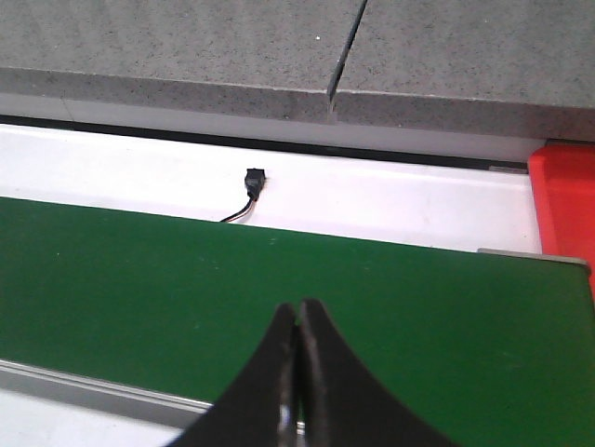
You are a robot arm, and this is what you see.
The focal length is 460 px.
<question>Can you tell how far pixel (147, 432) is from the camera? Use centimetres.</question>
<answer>The depth is 35.3 centimetres.</answer>
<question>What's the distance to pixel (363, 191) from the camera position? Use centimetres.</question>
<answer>That's 50.1 centimetres.</answer>
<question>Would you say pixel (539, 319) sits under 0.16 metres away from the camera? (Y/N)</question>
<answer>N</answer>
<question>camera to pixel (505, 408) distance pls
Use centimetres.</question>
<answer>Around 27.8 centimetres.</answer>
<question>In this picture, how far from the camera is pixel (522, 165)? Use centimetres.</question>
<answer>Around 49.8 centimetres.</answer>
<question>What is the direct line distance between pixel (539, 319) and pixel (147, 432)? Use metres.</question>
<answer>The distance is about 0.297 metres.</answer>
